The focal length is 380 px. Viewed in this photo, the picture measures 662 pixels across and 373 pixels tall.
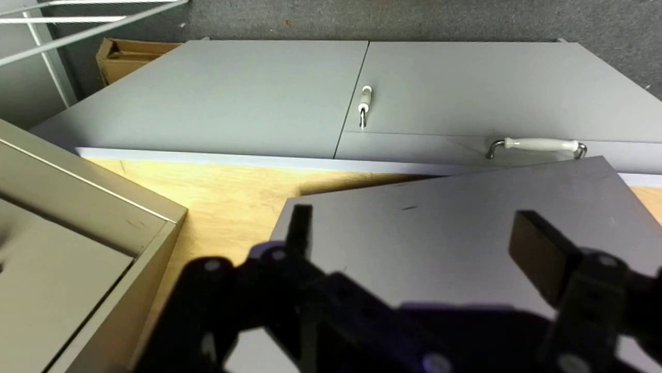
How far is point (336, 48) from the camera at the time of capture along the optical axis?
46.00 inches

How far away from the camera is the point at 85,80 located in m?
1.543

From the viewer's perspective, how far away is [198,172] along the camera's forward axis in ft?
1.898

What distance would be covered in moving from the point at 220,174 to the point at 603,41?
124.6 centimetres

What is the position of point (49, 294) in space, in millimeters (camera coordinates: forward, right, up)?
(441, -329, -124)

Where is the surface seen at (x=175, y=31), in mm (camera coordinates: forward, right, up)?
(1384, -576, 568)

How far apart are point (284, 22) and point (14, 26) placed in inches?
34.91

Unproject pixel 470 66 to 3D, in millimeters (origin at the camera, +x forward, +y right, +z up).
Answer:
(961, 346, 306)

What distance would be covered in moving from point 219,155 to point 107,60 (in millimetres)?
1151

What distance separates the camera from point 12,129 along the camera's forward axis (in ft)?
1.866

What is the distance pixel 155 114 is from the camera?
77.1 cm

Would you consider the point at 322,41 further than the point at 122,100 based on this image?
Yes

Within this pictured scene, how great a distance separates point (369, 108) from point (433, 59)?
432mm

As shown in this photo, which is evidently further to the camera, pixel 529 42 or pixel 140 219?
pixel 529 42

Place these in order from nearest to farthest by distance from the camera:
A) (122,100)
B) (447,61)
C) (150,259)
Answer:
(150,259) < (122,100) < (447,61)

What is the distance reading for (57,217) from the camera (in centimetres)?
51.0

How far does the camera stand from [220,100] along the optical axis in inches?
32.64

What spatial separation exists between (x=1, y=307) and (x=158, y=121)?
418 mm

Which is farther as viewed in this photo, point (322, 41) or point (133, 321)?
point (322, 41)

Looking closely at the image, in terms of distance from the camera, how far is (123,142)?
2.192 ft

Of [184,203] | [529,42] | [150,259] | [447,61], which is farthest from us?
[529,42]

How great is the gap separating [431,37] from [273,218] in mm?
936

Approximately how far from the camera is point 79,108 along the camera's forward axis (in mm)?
815
